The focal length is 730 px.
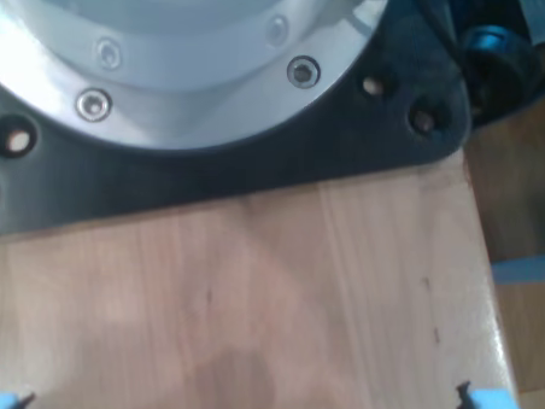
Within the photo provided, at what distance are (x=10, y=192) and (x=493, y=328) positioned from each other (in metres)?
0.133

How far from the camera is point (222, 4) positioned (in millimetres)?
115

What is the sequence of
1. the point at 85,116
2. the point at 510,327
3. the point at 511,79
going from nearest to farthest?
the point at 85,116
the point at 511,79
the point at 510,327

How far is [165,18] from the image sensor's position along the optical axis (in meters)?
0.118

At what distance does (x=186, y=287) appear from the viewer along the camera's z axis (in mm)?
194

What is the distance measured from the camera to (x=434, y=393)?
0.198 metres

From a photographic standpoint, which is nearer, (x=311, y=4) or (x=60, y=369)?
(x=311, y=4)

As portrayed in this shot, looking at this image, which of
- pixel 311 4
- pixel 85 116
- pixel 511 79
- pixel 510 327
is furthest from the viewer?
pixel 510 327

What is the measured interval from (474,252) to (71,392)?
0.113m

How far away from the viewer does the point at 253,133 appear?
181 millimetres

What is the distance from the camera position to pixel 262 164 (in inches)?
7.19

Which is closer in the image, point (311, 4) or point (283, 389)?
point (311, 4)

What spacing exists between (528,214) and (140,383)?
35.68 inches

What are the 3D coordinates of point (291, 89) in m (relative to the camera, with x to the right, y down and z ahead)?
(0.005, -0.028, 0.178)

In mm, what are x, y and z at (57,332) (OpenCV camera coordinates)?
(-56, 33, 190)

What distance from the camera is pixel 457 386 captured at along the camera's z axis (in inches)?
7.83

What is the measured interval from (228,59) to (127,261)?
75 millimetres

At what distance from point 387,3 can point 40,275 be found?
0.368 ft

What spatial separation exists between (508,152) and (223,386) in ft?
2.947

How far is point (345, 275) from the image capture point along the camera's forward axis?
0.199 metres

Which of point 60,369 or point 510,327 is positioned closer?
point 60,369

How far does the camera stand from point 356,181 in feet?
0.663

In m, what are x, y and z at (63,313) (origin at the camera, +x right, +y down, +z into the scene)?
(-0.054, 0.028, 0.190)
